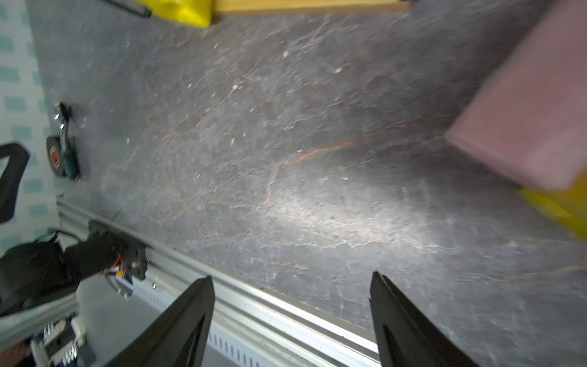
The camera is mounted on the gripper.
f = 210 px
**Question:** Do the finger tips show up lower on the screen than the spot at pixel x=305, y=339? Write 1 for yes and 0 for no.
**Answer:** 0.

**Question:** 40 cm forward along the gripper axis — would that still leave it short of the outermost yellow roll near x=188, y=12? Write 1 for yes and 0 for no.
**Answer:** 0

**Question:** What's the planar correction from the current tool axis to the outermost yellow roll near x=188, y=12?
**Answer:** You'd move 10.3 cm left and 13.5 cm up.

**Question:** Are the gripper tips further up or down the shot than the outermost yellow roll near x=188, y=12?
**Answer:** In the shot, the gripper tips appear further down.

